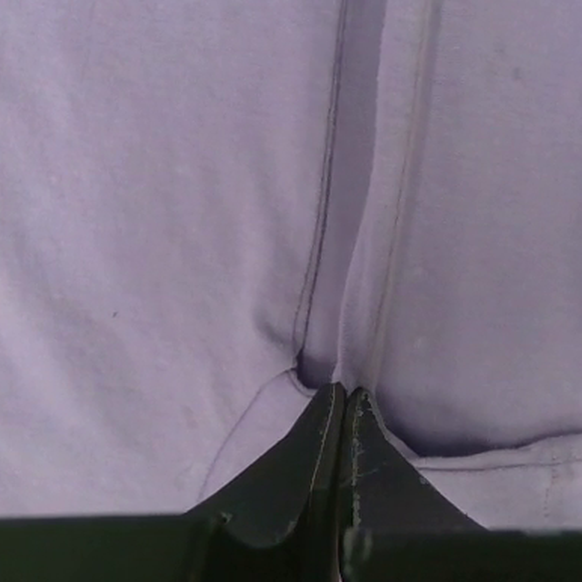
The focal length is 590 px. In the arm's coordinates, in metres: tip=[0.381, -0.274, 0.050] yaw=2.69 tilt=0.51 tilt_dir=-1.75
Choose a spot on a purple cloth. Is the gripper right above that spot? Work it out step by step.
Purple cloth: at (243, 171)
Spot straight below the gripper: (362, 353)
Offset right in the picture ≈ -0.034 m
Offset up in the picture ≈ 0.051 m
Picture right, in the arm's axes = (cos(yaw), sin(yaw)) = (cos(2.69), sin(2.69)) = (-0.900, 0.436)
Picture up, in the arm's axes = (-sin(yaw), cos(yaw)) = (-0.436, -0.900)
Move = offset right · picture right + offset up · picture up = -0.034 · (-0.900, 0.436) + 0.051 · (-0.436, -0.900) = (0.008, -0.061) m
Goal = tip + move = (0.381, -0.274) + (0.008, -0.061) = (0.389, -0.335) m
Distance to move = √(0.008² + (-0.061)²) = 0.062 m
Lined up (within 0.02 m)? 0.062 ≥ 0.02, so no
